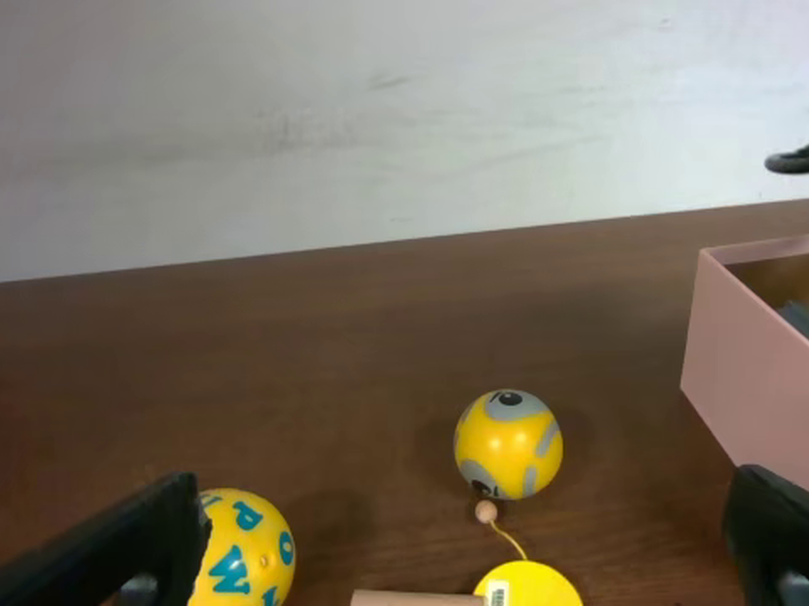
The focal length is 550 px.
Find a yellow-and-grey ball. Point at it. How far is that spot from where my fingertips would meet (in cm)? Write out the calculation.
Where the fingertips would meet: pixel (465, 497), depth ≈ 9.5 cm
Yellow-and-grey ball: pixel (508, 436), depth ≈ 26.8 cm
Forward = object depth - fingertip depth = 26.8 - 9.5 = 17.3 cm
Right of the fingertips ≈ 1.9 cm
Down from the fingertips ≈ 3.1 cm
Total distance = sqrt(forward^2 + right^2 + down^2) = sqrt(17.3^2 + 1.9^2 + 3.1^2) = 17.7 cm
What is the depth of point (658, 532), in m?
0.274
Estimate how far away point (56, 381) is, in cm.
44.1
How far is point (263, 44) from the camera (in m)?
0.517
